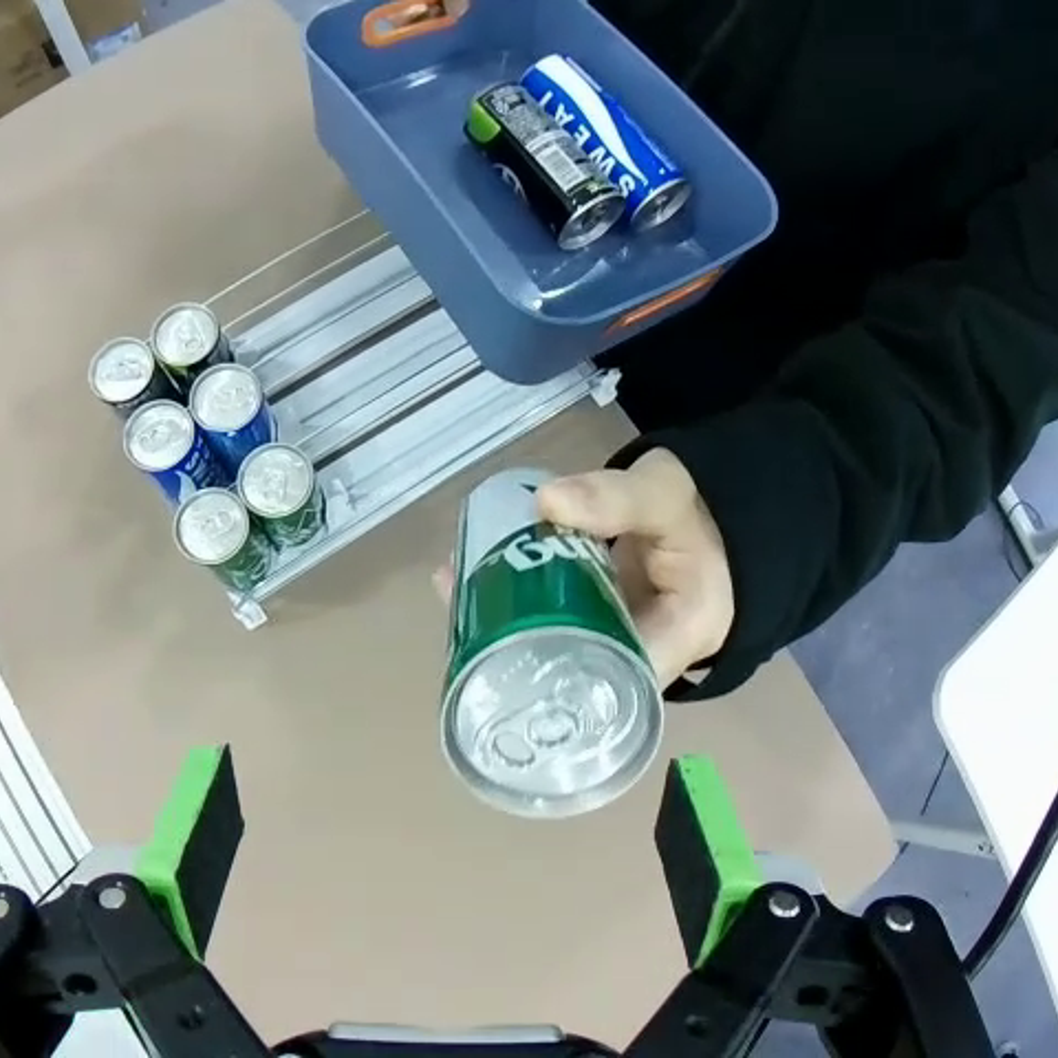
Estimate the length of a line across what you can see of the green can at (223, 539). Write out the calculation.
Actual size: about 4.6 cm
Edges: (199, 563), (248, 515)
Size in pixels = sqrt((248 - 199)^2 + (563 - 515)^2) = 69 px
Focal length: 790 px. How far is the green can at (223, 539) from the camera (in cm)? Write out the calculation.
Distance from the camera = focal length * actual size / size in pixels = 790 * 4.6 / 69 = 52.7 cm
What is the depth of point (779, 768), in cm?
63.6
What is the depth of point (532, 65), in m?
0.460
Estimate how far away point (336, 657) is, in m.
0.642
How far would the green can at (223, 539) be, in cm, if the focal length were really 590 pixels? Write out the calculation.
Distance from the camera = focal length * actual size / size in pixels = 590 * 4.6 / 69 = 39.3 cm
